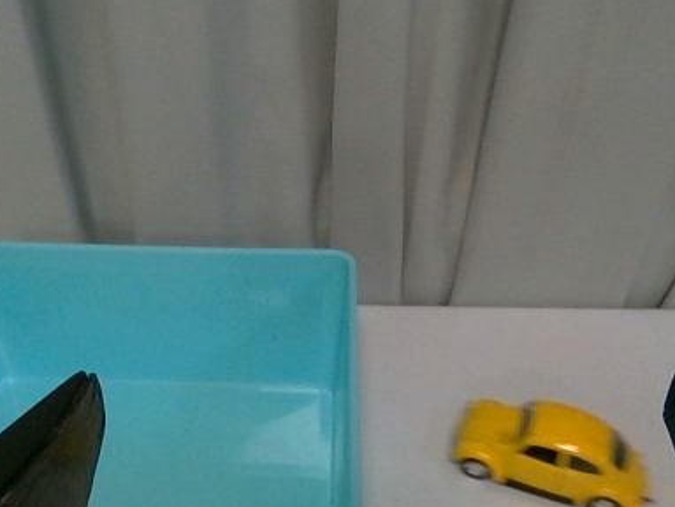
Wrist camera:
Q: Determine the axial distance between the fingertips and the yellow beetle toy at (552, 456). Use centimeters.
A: About 20 centimeters
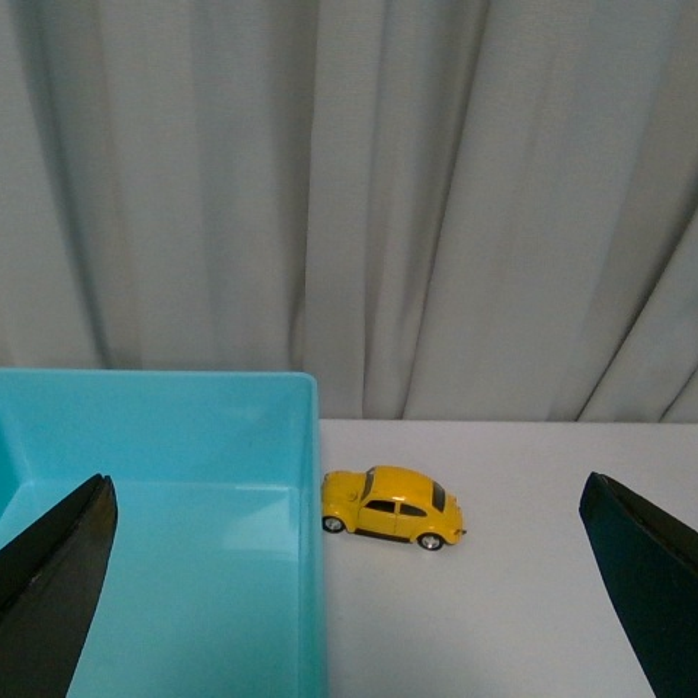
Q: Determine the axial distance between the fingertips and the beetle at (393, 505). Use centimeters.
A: About 22 centimeters
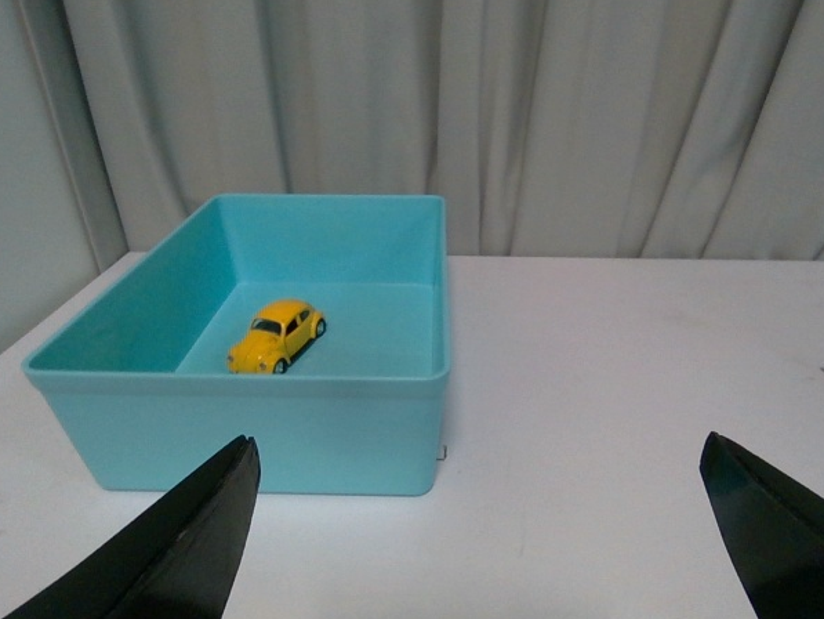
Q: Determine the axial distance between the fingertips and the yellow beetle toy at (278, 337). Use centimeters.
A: About 31 centimeters
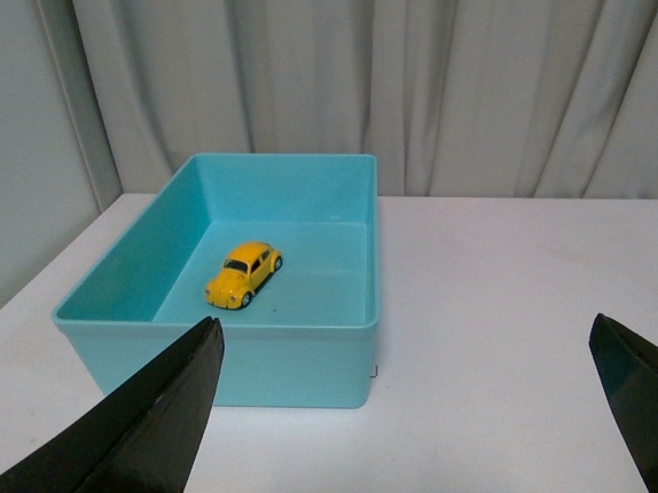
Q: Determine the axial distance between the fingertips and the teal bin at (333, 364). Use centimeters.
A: About 16 centimeters
